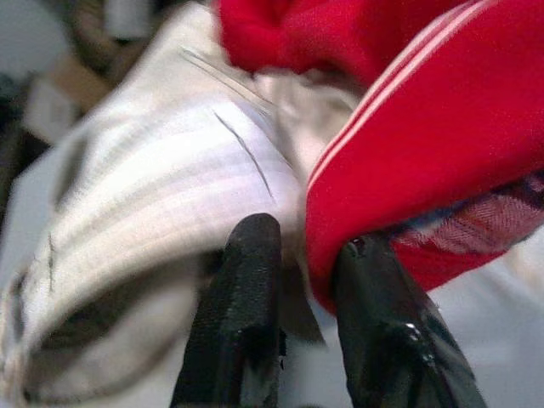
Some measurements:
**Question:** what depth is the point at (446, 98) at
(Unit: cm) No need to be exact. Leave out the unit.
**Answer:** 8

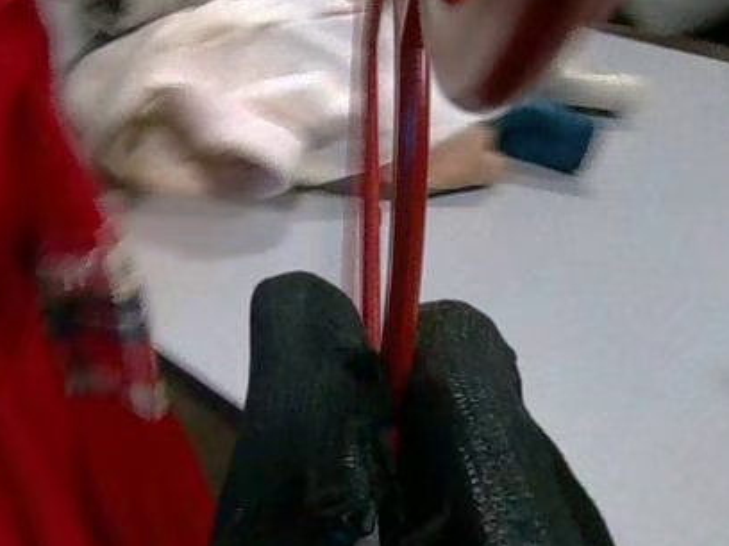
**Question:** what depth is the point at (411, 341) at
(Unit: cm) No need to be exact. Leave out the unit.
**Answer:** 8

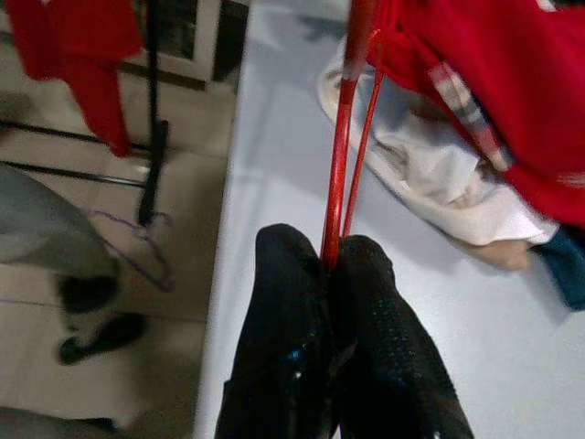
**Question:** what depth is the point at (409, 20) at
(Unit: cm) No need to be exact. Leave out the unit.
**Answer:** 26

